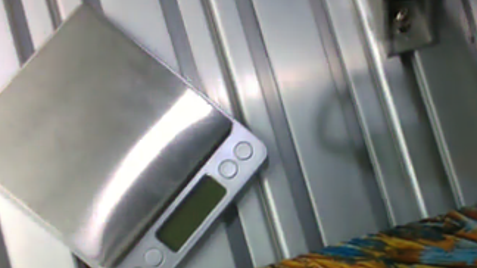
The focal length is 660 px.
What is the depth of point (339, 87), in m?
0.367
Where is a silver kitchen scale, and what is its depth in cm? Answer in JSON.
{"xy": [100, 143], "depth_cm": 33.5}
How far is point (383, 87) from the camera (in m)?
0.368
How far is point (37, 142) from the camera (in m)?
0.333
